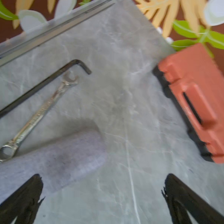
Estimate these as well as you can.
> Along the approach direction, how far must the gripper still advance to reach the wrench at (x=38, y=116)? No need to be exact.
Approximately 12 centimetres.
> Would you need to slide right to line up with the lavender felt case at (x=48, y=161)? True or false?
False.
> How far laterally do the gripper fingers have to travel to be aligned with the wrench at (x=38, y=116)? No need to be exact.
11 centimetres left.
